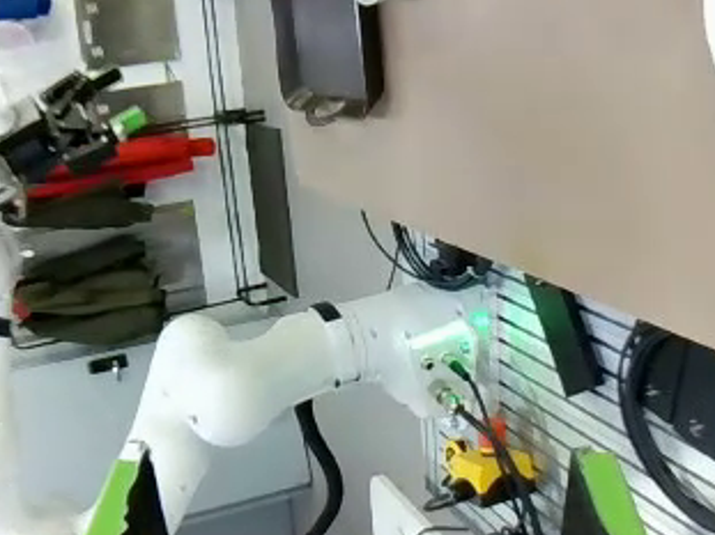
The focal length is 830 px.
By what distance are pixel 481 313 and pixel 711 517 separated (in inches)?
16.16

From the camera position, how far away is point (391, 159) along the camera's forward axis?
2.878 ft

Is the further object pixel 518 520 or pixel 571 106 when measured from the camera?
pixel 518 520

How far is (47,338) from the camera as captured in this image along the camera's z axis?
4258 mm

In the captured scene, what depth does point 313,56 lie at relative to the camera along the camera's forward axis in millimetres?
1010

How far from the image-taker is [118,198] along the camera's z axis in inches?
166.87

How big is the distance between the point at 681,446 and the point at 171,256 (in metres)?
3.905

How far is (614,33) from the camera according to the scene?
51.8 cm

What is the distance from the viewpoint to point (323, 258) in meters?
3.809

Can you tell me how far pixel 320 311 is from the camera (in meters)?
1.062

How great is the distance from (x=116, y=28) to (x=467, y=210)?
373.1cm

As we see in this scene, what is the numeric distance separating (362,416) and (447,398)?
274.2cm

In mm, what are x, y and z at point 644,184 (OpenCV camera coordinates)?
(188, -54, 523)

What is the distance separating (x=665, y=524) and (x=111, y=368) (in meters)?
4.109

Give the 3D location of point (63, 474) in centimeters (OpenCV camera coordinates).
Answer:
(-171.9, 121.4, 458.5)

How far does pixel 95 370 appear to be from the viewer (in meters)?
4.492

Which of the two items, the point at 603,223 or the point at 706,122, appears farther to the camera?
the point at 603,223

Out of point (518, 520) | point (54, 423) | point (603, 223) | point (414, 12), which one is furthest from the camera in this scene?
point (54, 423)

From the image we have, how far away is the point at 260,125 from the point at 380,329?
330.9 cm

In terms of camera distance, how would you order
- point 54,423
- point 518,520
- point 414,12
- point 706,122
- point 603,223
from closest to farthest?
1. point 706,122
2. point 603,223
3. point 414,12
4. point 518,520
5. point 54,423

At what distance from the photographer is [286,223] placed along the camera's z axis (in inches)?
164.64

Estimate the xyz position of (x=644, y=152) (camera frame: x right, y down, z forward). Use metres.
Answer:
(0.187, -0.074, 0.518)
